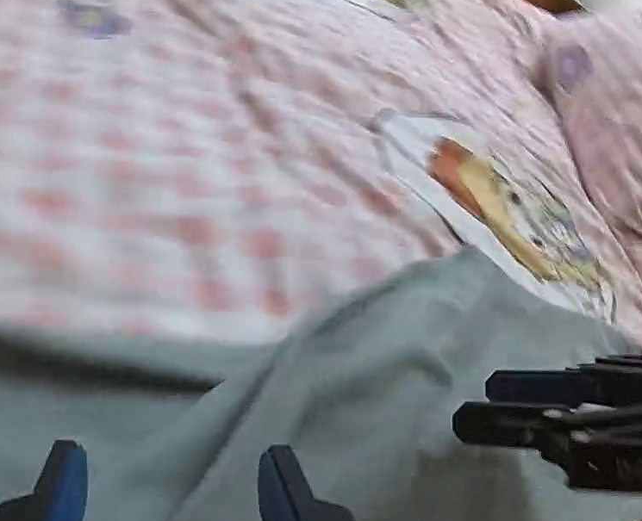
Q: So how far away from us is the spot at pixel 606,345 in this picture? Report lengths in cm. Round it.
A: ~42 cm
Q: From this vantage point, how far off is the spot at pixel 613,365? Report lengths in cm. Round it.
A: ~25 cm
Q: What's the depth to the spot at pixel 225,16? Report lengths in cm. Round it.
A: ~48 cm
Q: I'd like the distance from the camera to the spot at pixel 451,294. Report lengths in cm. Round it.
A: ~32 cm
